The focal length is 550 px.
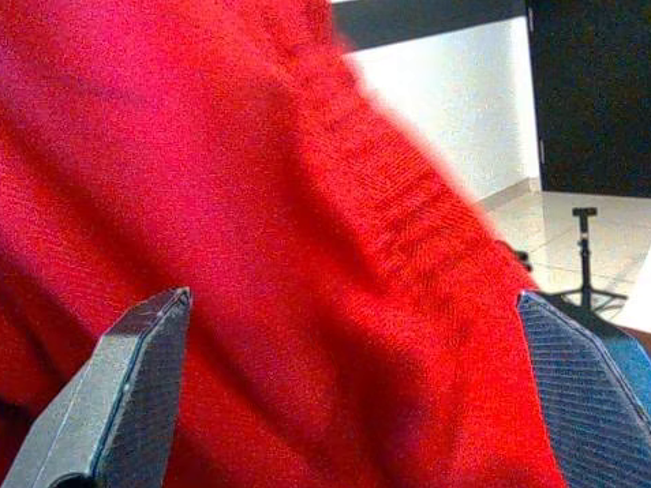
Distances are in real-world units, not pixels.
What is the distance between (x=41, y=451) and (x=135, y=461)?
1.3cm

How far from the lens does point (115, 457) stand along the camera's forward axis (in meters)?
0.070

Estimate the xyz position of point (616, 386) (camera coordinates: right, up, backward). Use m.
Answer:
(0.041, -0.020, -0.080)

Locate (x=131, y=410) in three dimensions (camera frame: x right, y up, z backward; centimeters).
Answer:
(-2.7, -2.3, -7.6)

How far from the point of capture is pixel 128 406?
0.247 feet

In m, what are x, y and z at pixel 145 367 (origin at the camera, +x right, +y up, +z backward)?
(-0.027, -0.019, -0.082)

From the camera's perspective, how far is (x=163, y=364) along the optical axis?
90 millimetres

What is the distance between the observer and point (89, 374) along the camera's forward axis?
0.258 feet

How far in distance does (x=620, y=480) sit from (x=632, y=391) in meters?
0.012

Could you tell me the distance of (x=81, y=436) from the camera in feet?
0.227

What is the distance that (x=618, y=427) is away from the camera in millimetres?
78

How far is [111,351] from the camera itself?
0.083 metres

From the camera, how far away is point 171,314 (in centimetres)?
9.6

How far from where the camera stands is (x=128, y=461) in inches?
2.94
